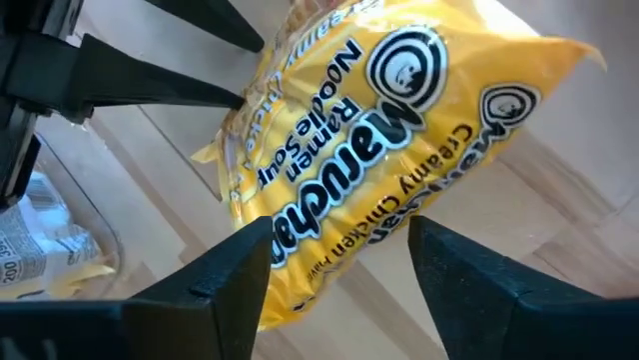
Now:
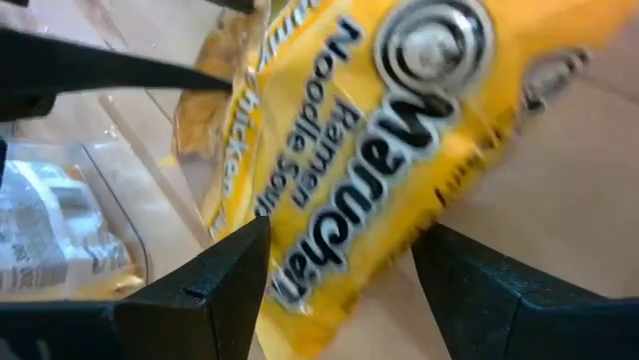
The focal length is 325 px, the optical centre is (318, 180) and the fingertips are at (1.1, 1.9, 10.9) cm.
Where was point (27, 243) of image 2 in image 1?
[5, 238]
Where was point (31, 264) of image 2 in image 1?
[14, 258]
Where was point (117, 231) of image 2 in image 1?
[84, 223]
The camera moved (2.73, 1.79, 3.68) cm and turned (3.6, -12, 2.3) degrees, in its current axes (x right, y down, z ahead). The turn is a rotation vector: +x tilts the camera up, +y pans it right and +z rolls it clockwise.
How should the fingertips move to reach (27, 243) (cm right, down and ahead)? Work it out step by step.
Same point in image 1: (5, 238)
Lens distortion: small
Corrected for the turn = (5, 238) rotated by (-3.6, 12, -2.3) degrees = (115, 258)
Parallax in x = 115 - 27 = 88 px
Pixels from centre = 115 - 318 = -203 px
Depth = (focal length * move right - pixels from centre * move ahead) / parallax = (325 * 2.73 - (-203) * 3.68) / 88 = (887.25 - (-747.04)) / 88 = 1634.29 / 88 = 18.6 cm
Right of the camera ~ -16.9 cm
Down from the camera ~ 3.6 cm
From the fingertips = (right, down, depth) - fingertips = (-16.9, 3.6, 18.6) - (1.1, 1.9, 10.9) = (-18.0, 1.7, 7.7) cm
Would the fingertips close on that exact spot? no
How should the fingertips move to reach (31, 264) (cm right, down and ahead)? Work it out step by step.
Same point in image 1: (14, 258)
Lens distortion: small
Corrected for the turn = (14, 258) rotated by (-3.6, 12, -2.3) degrees = (122, 276)
Parallax in x = 122 - 31 = 91 px
Pixels from centre = 122 - 318 = -196 px
Depth = (focal length * move right - pixels from centre * move ahead) / parallax = (325 * 2.73 - (-196) * 3.68) / 91 = (887.25 - (-721.28)) / 91 = 1608.53 / 91 = 17.7 cm
Right of the camera ~ -15.8 cm
Down from the camera ~ 4.6 cm
From the fingertips = (right, down, depth) - fingertips = (-15.8, 4.6, 17.7) - (1.1, 1.9, 10.9) = (-16.9, 2.7, 6.8) cm
Would the fingertips close on that exact spot? no
